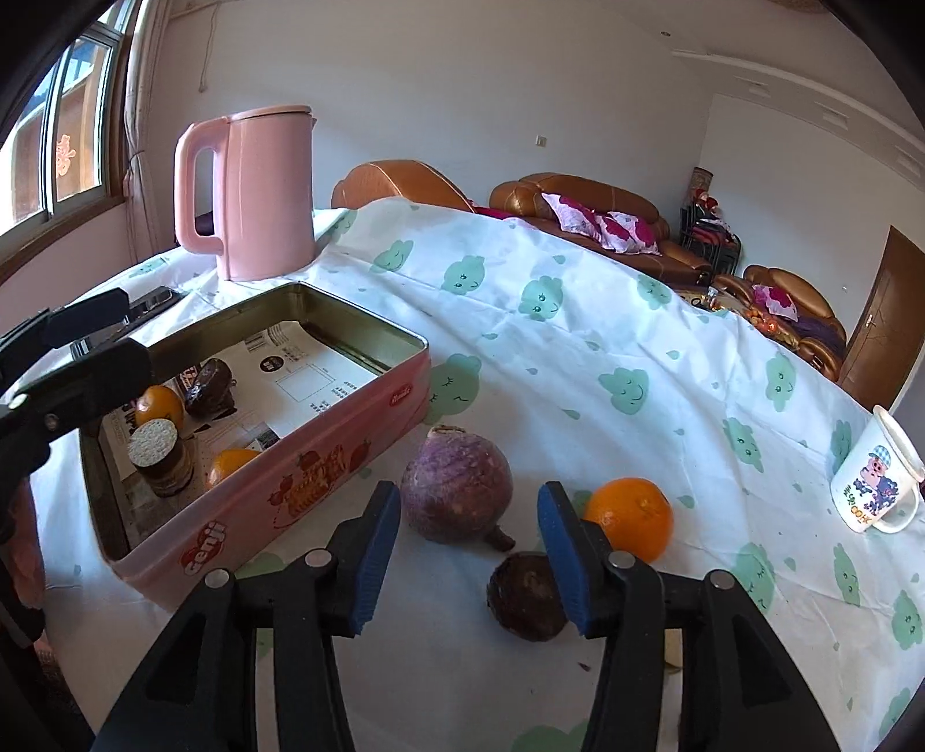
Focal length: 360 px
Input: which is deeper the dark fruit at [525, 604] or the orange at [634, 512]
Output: The orange.
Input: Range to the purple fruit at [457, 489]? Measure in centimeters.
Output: 13.0 centimeters.
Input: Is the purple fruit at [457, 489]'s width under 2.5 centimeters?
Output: No.
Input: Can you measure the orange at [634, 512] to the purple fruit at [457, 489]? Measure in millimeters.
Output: 81 millimeters.
